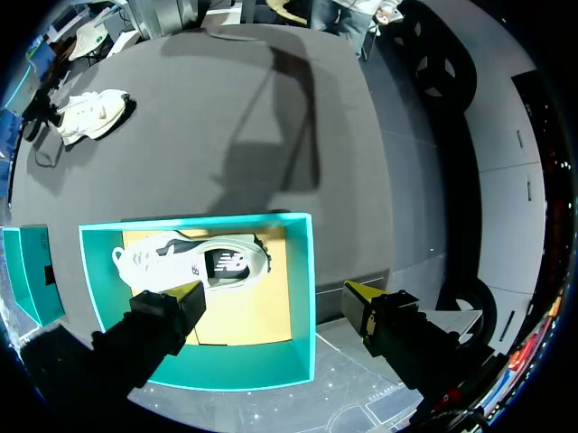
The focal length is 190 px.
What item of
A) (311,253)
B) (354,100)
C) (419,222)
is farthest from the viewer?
(419,222)

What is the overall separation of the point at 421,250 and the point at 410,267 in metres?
0.204

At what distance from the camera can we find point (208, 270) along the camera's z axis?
0.297 meters

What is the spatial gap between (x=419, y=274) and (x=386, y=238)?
4.966 ft

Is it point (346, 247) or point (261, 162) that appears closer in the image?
point (261, 162)

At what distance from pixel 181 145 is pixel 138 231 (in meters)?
0.201

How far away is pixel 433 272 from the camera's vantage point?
1.458m

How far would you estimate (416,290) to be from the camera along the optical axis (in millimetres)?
1410

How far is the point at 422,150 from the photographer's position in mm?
1440

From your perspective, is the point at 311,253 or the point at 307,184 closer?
the point at 311,253

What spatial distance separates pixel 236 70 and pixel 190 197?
0.329 meters

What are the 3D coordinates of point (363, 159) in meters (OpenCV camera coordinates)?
(0.197, -0.138, 0.422)

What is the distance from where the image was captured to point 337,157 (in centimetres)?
40.7

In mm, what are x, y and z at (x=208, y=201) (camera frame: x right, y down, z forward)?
(-144, -27, 351)

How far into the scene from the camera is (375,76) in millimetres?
1372

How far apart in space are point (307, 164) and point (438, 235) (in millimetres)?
1905

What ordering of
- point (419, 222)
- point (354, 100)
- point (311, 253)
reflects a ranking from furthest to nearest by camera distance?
point (419, 222), point (354, 100), point (311, 253)

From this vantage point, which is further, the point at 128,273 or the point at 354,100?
the point at 354,100

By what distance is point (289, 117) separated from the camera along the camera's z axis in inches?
15.23

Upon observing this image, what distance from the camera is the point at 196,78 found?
0.344 meters

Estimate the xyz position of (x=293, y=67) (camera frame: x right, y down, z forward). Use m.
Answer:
(0.030, -0.391, 0.391)

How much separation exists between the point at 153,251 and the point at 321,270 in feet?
1.087

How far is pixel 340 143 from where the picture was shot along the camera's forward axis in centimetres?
40.9
